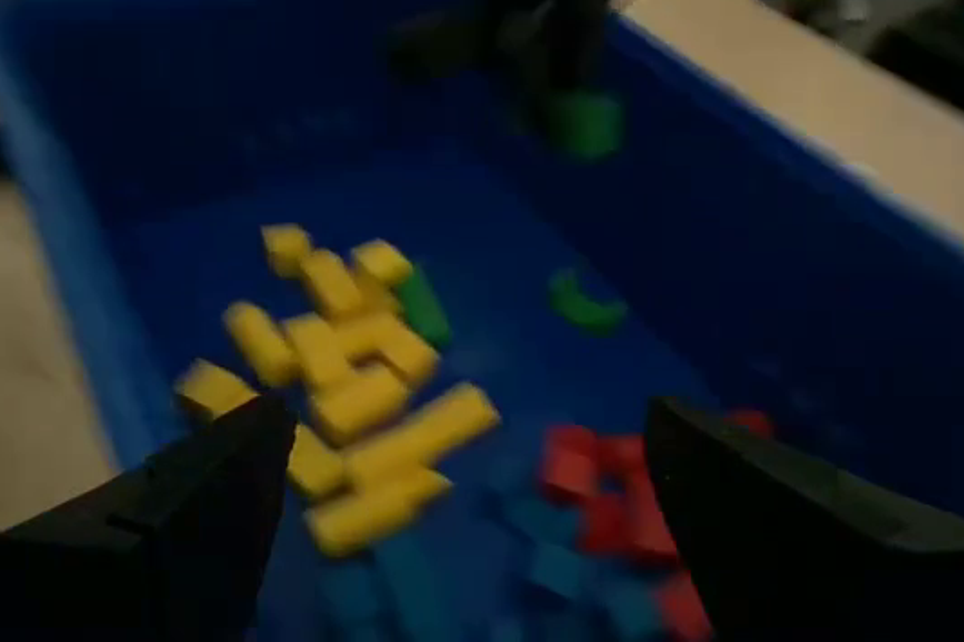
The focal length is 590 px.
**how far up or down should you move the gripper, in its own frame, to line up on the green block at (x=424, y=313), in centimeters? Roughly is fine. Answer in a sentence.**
It's 11 centimeters down.

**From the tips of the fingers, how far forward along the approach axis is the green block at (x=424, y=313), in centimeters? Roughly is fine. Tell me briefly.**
36 centimeters.

